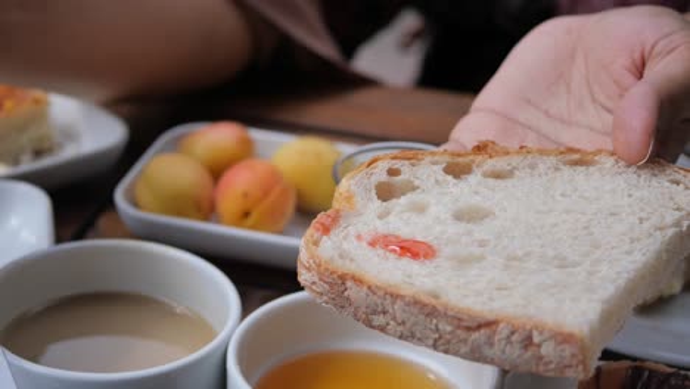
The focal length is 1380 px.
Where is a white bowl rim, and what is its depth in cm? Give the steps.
Location: (379, 149)
Opposite edges: (333, 164), (435, 146)
Size in pixels = sqrt((435 - 333)^2 + (164 - 146)^2) = 104 px
Physical size: about 6.0 cm
Depth = focal length * physical size / size in pixels = 1380 * 6.0 / 104 = 79.6 cm
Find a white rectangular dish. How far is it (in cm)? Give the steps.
Location: (208, 229)
Opposite edges: (117, 193), (305, 229)
Size in pixels = sqrt((305 - 117)^2 + (229 - 193)^2) = 191 px
Physical size: about 10.7 cm
Depth = focal length * physical size / size in pixels = 1380 * 10.7 / 191 = 77.3 cm
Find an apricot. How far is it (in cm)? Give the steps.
Location: (255, 196)
Opposite edges: (217, 184), (294, 209)
Size in pixels = sqrt((294 - 217)^2 + (209 - 184)^2) = 81 px
Physical size: about 4.6 cm
Depth = focal length * physical size / size in pixels = 1380 * 4.6 / 81 = 78.4 cm
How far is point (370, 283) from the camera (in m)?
0.59
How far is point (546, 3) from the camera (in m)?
0.98
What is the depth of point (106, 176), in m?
0.87
